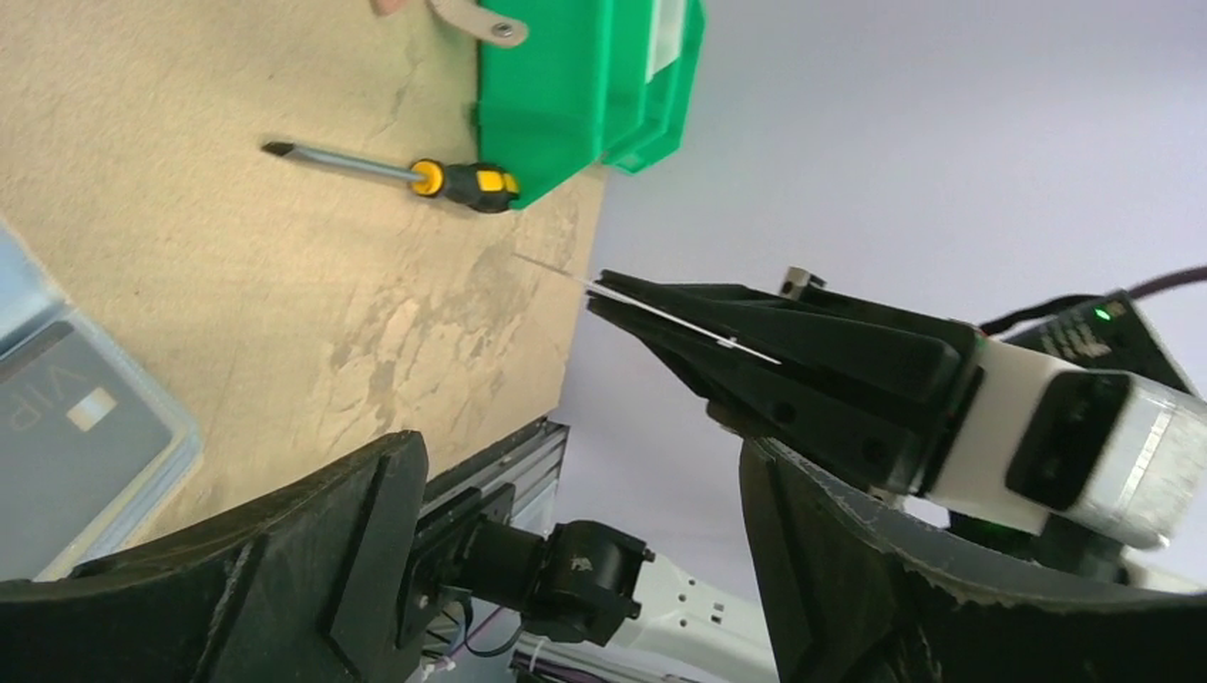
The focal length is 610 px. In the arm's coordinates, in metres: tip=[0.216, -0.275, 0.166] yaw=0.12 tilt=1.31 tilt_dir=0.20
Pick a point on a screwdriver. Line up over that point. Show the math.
Screwdriver: at (480, 185)
Going straight down, the gripper lands at: (109, 341)
Offset right in the image: about 0.205 m
Offset up in the image: about -0.057 m (as if seen from straight overhead; perspective puts the point's pixel above the landing spot)
Image right, in the arm's axes = (cos(yaw), sin(yaw)) = (cos(0.12), sin(0.12)) = (0.993, 0.120)
Image up, in the arm's axes = (-sin(yaw), cos(yaw)) = (-0.120, 0.993)
Move = offset right * image right + offset up * image up = 0.205 * (0.993, 0.120) + (-0.057) * (-0.120, 0.993) = (0.210, -0.032) m
New position = tip + move = (0.216, -0.275) + (0.210, -0.032) = (0.426, -0.307) m
Distance to move = sqrt(0.210^2 + (-0.032)^2) = 0.212 m
Lined up to begin with (within 0.02 m)? 0.212 >= 0.02, so no
